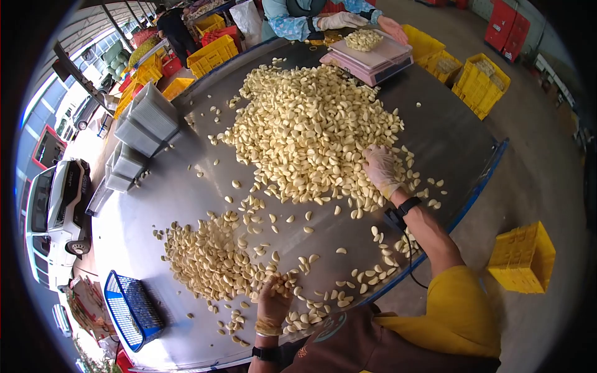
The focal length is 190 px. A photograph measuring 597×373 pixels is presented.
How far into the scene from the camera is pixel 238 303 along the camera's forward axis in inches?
19.08

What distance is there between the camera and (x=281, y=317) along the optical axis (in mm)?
378

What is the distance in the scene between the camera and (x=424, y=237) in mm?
352

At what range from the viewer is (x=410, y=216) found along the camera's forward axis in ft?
1.293

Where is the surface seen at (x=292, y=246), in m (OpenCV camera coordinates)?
(-0.048, 0.172, 0.534)

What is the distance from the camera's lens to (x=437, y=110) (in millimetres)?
631

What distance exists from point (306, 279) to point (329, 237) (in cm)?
13.8

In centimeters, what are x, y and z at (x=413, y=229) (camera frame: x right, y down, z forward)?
(23.9, 9.7, 38.6)

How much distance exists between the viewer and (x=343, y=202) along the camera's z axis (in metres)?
0.557

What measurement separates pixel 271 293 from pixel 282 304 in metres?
0.044

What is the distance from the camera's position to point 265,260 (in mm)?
521

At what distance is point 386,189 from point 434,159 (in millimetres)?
327

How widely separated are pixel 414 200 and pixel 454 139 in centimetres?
49.2

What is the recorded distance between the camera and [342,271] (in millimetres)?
487

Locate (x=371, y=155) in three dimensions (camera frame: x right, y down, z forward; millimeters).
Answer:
(169, -86, 494)

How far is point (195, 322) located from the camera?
46.9 centimetres

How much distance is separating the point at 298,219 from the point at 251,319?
0.358 meters
